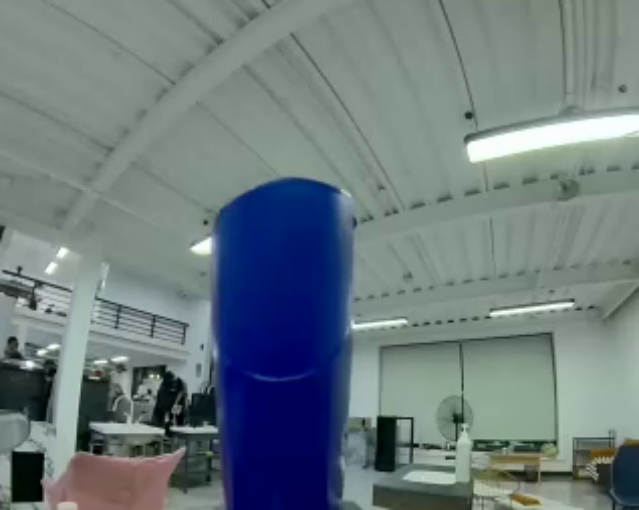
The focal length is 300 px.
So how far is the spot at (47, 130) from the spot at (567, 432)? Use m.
7.44 m
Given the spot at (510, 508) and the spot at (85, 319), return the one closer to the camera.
the spot at (510, 508)
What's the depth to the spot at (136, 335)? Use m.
6.19 m
